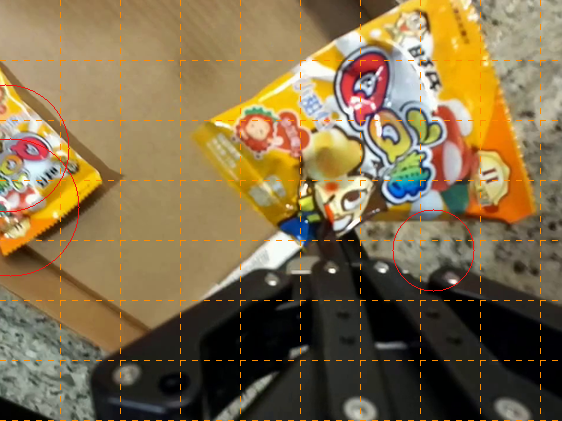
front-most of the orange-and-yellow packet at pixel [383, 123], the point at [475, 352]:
The point at [475, 352].
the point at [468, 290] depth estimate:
11.9 cm.
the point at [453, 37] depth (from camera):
13.4 cm.
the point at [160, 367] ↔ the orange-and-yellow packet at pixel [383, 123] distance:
10.2 cm.
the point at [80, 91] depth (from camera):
29.8 cm.
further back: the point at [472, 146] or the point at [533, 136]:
The point at [533, 136].
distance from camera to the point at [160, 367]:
8.6 cm.
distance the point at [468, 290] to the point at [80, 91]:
28.4 cm.
